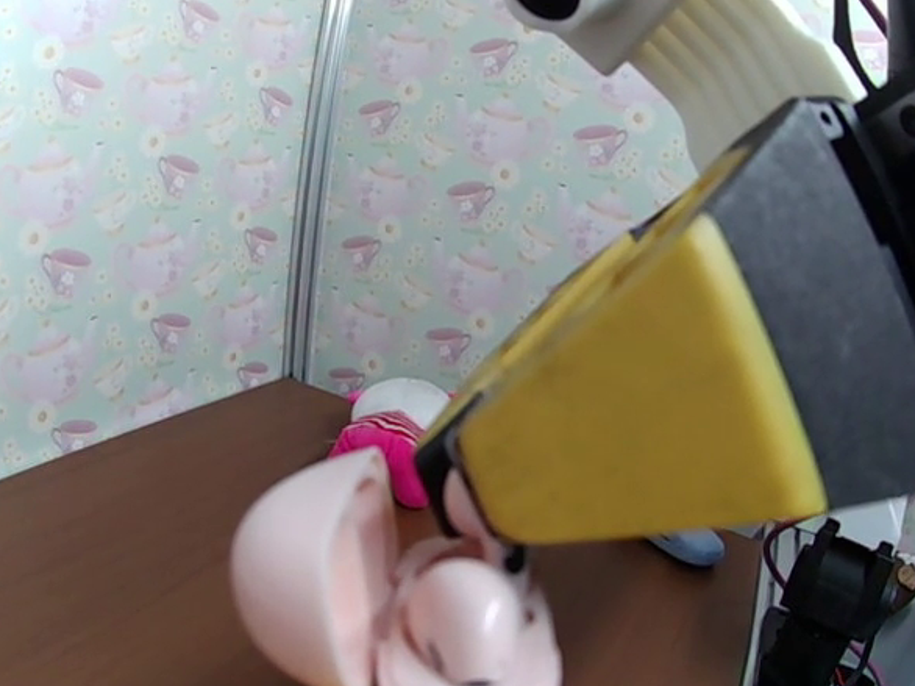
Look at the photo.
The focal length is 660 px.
Along the horizontal axis of the image, is the white earbud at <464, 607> left or right of the pink charging case at <320, 574>?
A) left
B) right
B
In the image, should the white earbud move up or down to reach the pink-and-white striped plush toy?
A) up
B) down
A
Is the white earbud a place that the pink-and-white striped plush toy reaches by moving closer to the camera or farther from the camera?
A) closer
B) farther
A
The pink charging case at <320, 574> stays put; to reach it, must the pink-and-white striped plush toy move farther from the camera or closer to it?
A) closer
B) farther
A
For reaching the pink charging case at <320, 574>, does the pink-and-white striped plush toy go up or down in the picture?
A) down
B) up
A
